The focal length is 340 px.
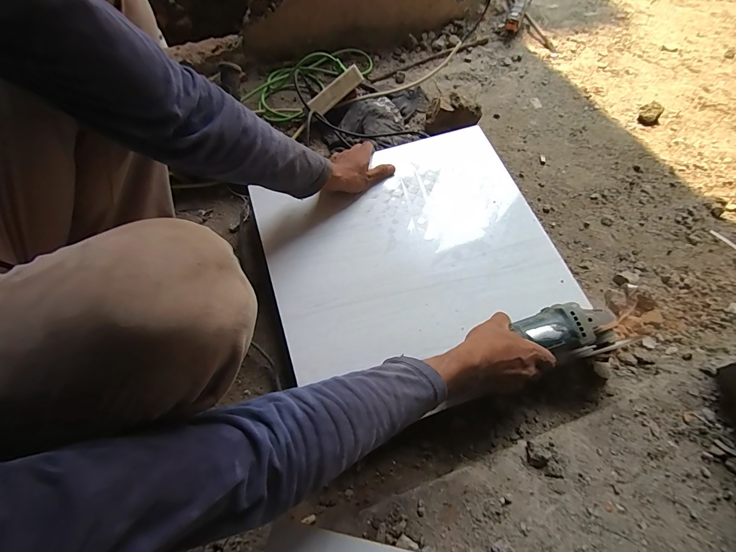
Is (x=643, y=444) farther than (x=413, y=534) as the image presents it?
Yes

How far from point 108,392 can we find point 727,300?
0.92 metres

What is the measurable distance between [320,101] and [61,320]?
752 mm

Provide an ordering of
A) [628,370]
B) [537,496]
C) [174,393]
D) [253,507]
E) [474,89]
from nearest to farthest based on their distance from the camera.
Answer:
[174,393]
[253,507]
[537,496]
[628,370]
[474,89]

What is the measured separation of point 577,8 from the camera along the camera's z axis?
115.3 cm

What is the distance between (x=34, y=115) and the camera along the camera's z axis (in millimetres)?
345

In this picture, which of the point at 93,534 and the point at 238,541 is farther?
the point at 238,541

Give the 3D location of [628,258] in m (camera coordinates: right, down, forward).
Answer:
(0.524, -0.036, 0.684)

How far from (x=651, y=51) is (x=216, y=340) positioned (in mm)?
1477

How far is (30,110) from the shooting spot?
0.34 metres

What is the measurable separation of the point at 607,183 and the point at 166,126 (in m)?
0.87

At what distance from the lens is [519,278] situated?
1.971 feet

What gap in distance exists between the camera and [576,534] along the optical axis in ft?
1.39

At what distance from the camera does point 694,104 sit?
0.93 metres

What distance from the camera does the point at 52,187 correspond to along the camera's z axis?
0.39 m

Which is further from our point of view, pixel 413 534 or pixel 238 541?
pixel 238 541

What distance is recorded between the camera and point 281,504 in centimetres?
29.2

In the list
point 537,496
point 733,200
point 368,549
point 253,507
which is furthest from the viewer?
point 733,200

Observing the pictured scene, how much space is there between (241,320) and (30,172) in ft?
1.10

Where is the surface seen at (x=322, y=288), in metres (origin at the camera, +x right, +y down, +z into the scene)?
(-0.078, 0.021, 0.586)

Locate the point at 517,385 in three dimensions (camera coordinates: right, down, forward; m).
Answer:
(0.194, 0.141, 0.440)

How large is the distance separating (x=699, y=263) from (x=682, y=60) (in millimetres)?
785

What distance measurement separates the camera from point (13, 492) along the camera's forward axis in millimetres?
170
